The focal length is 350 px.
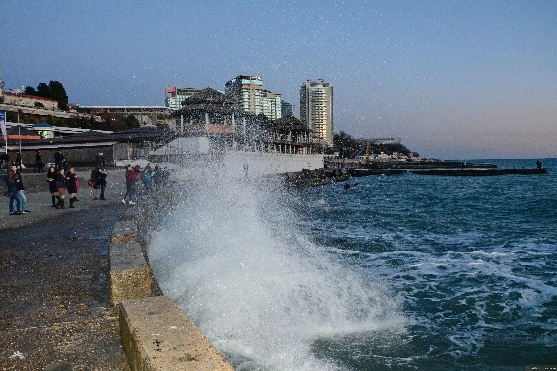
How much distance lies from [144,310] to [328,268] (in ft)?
23.4

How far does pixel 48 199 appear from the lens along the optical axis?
1571 cm

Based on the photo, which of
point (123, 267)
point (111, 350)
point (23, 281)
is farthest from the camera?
point (23, 281)

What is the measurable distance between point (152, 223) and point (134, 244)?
5.43 meters

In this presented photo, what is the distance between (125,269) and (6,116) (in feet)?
203

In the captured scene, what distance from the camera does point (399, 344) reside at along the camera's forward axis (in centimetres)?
590

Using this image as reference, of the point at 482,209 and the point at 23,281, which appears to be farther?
the point at 482,209

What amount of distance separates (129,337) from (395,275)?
331 inches

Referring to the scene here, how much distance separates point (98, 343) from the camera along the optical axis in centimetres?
316

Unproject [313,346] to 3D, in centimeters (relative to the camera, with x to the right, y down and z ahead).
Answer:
(53, 244, 538)

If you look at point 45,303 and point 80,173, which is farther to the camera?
point 80,173

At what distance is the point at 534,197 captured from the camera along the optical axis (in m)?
29.3

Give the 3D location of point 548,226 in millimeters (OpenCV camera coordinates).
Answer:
(13313, 2034, 17500)

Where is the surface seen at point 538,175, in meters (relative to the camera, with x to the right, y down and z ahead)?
(47.53, -1.85, 64.88)

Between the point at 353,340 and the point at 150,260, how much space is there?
4.23 m

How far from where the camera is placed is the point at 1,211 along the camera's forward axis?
12.0 m

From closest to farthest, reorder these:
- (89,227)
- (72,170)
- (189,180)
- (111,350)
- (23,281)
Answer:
(111,350) < (23,281) < (89,227) < (72,170) < (189,180)

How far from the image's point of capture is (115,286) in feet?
12.4

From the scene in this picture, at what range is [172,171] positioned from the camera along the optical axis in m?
25.3

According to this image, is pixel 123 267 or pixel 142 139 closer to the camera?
pixel 123 267

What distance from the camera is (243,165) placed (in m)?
37.5

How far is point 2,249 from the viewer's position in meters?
6.61

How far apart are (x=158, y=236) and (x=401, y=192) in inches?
1277
